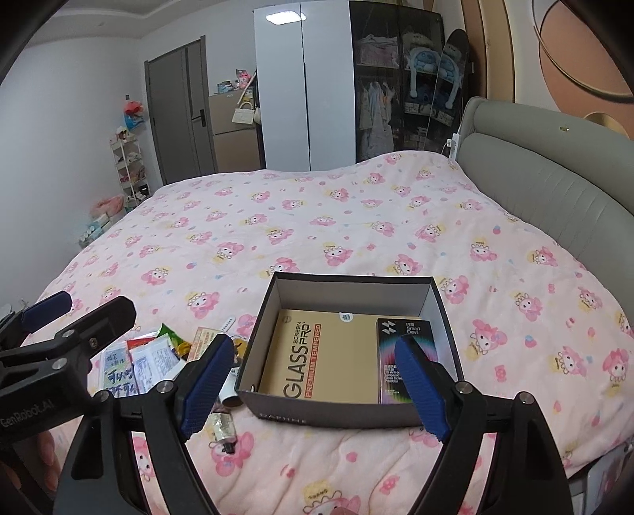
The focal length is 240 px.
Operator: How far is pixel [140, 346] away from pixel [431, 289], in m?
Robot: Straight line: 0.560 m.
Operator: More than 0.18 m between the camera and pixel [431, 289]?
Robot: Yes
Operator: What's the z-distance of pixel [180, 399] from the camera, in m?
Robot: Around 0.069 m.
